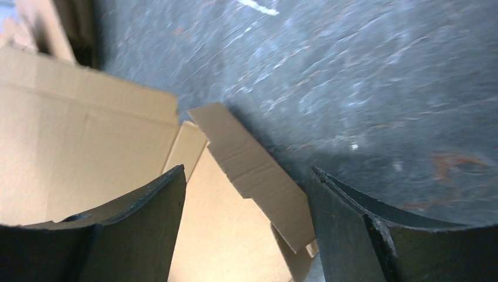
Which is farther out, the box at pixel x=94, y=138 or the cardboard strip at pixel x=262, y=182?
box

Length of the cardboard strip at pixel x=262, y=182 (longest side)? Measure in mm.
121

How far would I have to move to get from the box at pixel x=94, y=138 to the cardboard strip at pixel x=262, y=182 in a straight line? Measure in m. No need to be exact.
0.13

